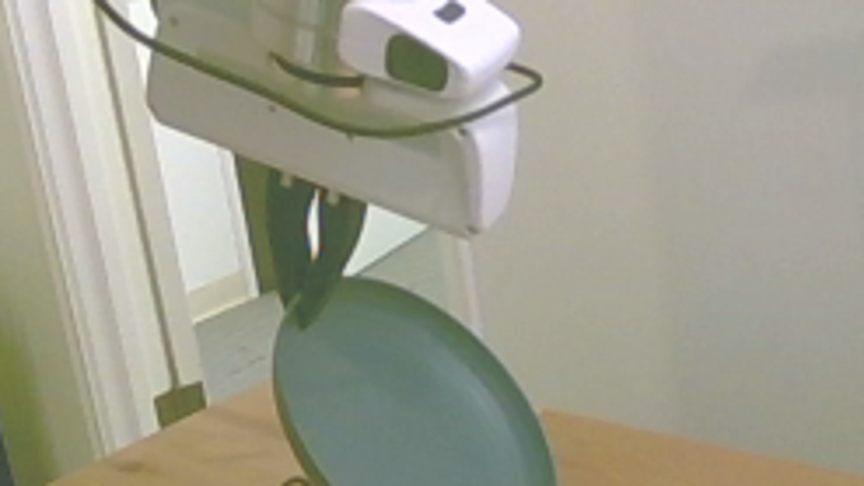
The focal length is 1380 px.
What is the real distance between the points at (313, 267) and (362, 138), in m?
0.094
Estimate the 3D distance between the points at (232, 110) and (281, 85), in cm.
3.3
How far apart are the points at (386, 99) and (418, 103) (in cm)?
1.6
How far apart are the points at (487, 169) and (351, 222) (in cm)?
10.2
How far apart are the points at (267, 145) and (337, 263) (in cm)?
7.8
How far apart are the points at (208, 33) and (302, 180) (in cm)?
8.9
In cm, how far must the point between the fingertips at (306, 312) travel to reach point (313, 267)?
4.2
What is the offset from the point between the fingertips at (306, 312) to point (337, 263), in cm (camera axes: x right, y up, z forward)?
2.1, 2.9, -2.9
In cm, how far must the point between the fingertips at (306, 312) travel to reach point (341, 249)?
5.7
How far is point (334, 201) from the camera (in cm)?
71.4
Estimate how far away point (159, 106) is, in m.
0.723
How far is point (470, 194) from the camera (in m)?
0.667
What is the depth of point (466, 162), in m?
0.658
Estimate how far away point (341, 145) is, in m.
0.688
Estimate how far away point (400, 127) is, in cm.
67.3
